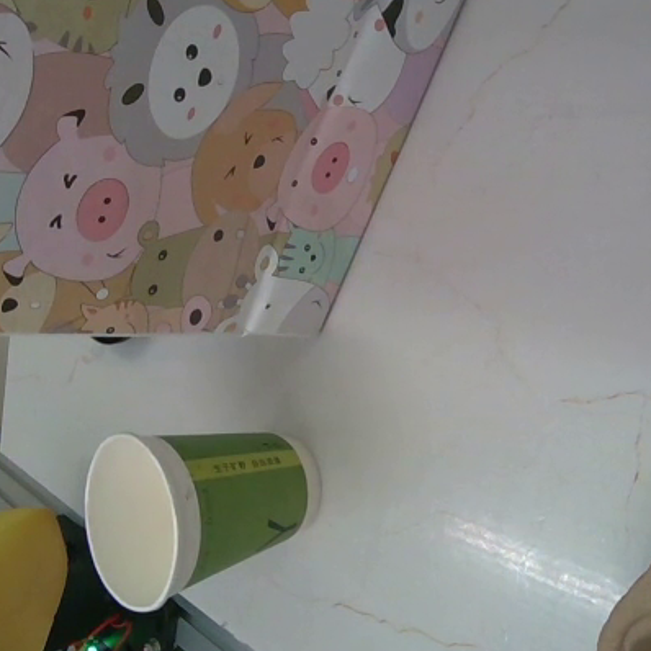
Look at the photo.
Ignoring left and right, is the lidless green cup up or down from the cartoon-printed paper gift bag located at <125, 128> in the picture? down
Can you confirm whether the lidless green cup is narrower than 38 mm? no
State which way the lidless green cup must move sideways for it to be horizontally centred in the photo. right
